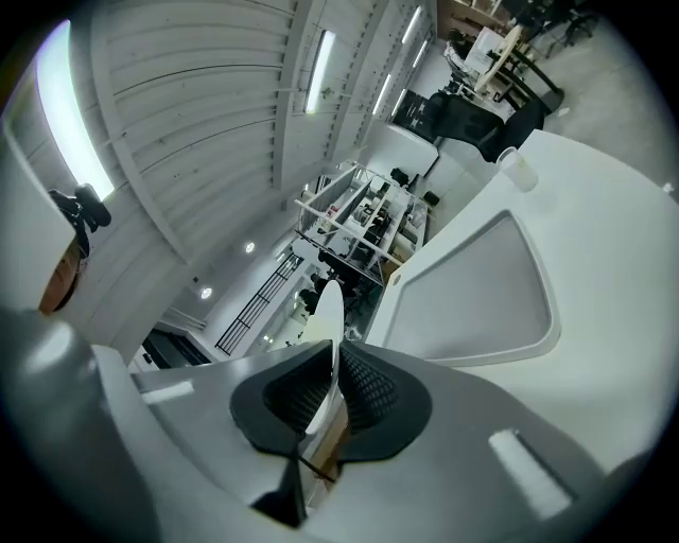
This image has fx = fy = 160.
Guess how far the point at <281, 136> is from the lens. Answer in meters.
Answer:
It's about 1.452 meters away.
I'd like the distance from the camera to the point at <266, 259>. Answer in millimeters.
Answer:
Close to 6401 millimeters.
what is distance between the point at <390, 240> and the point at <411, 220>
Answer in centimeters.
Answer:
I get 63.1 centimeters.
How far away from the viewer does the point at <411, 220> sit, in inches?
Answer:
77.1 inches from the camera.
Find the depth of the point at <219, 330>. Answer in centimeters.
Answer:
Depth: 461.6 centimeters.
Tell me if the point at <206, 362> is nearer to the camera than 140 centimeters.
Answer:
No
